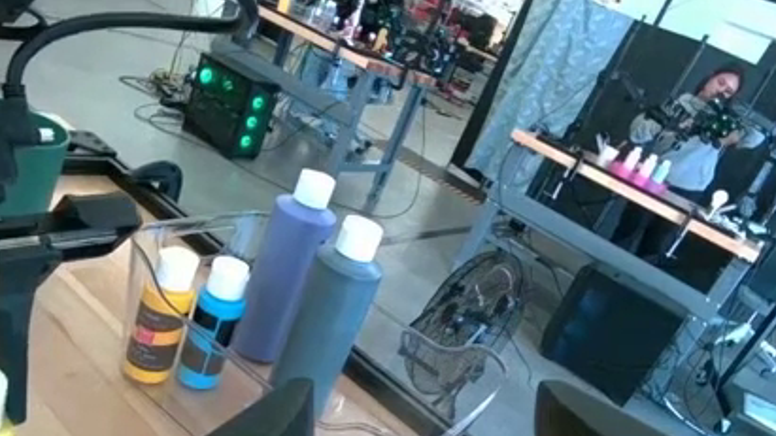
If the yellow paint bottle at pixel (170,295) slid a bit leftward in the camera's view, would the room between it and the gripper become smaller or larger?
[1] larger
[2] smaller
1

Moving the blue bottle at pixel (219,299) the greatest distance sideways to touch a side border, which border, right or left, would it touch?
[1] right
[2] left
1

